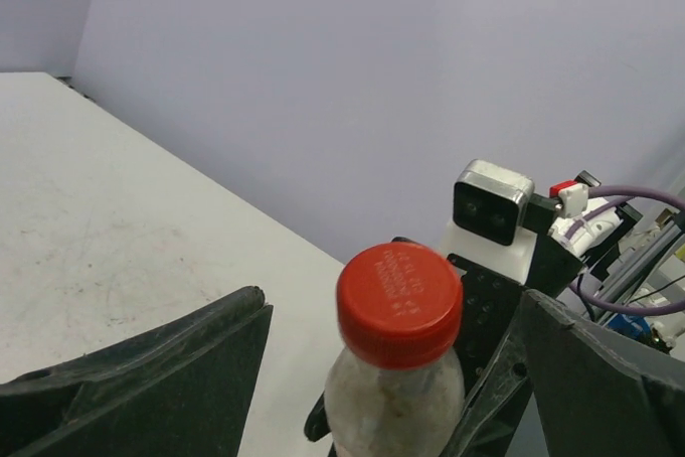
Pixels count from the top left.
> The red cap near [397, 282] closer than 4.4 centimeters to the fingertips?
Yes.
> Looking at this frame, how far are the fingertips from the red-capped bottle in cm? Tell me briefly.
Right now, the red-capped bottle is 2.9 centimeters from the gripper tips.
